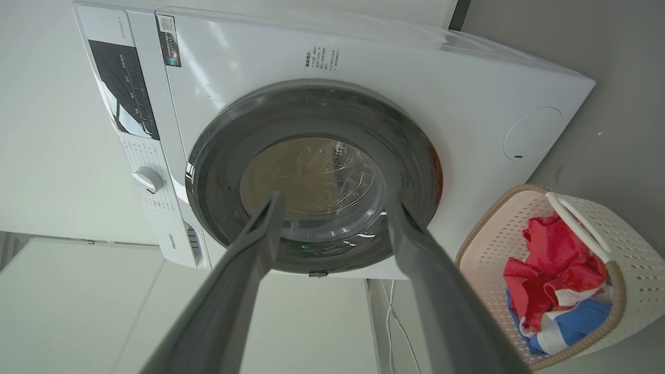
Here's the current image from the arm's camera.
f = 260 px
> How far away from the viewer does the door located at <217, 171> sit? Give it in centimetres. Reply in plain English. (Use "skip" if it's out of view.)
The estimated depth of the door located at <217, 171> from the camera is 45.8 centimeters.
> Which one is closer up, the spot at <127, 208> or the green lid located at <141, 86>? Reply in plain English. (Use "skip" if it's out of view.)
skip
